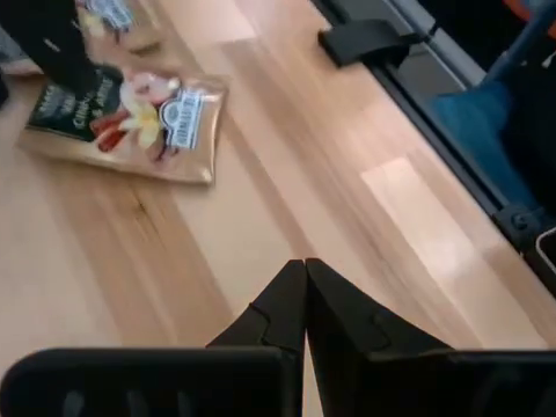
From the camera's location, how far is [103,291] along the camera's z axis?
12.6cm

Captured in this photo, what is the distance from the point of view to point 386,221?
17.5 cm

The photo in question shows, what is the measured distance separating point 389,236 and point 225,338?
0.407 ft

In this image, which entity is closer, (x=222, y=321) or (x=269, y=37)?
(x=222, y=321)

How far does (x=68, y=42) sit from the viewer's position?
0.404 feet

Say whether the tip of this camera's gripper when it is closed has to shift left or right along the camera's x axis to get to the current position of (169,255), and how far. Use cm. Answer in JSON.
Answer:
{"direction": "left", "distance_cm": 4.9}

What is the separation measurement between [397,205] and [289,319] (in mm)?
127

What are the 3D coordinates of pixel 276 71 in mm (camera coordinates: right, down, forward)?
(-1, -74, 204)

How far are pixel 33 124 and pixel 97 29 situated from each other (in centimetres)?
5.9

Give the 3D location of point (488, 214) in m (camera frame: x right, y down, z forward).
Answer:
(0.109, 0.003, 0.195)

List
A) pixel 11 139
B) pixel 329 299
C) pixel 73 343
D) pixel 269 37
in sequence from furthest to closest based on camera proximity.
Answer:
1. pixel 269 37
2. pixel 11 139
3. pixel 73 343
4. pixel 329 299

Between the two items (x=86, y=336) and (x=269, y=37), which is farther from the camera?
(x=269, y=37)

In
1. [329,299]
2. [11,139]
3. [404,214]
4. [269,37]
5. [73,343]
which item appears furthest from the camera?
[269,37]

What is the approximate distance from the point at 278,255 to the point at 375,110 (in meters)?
0.109

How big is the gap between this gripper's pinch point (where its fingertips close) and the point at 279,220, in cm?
5.2

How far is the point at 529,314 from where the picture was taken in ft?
0.564

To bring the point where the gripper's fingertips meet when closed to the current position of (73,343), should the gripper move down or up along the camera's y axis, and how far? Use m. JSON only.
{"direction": "down", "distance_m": 0.022}

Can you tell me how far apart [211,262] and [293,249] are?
0.034 m

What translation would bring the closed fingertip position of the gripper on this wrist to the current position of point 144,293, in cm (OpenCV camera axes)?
(-5.5, 0.9, 2.0)

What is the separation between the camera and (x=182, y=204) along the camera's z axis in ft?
0.492

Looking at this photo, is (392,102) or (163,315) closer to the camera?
(163,315)

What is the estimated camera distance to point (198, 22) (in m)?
0.206

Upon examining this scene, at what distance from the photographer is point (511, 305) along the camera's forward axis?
0.171m

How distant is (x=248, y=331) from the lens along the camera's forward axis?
0.064 metres

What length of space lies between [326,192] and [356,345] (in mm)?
117

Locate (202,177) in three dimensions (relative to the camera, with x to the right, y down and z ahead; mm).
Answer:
(-32, -13, 159)

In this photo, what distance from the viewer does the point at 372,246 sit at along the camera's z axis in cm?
16.6
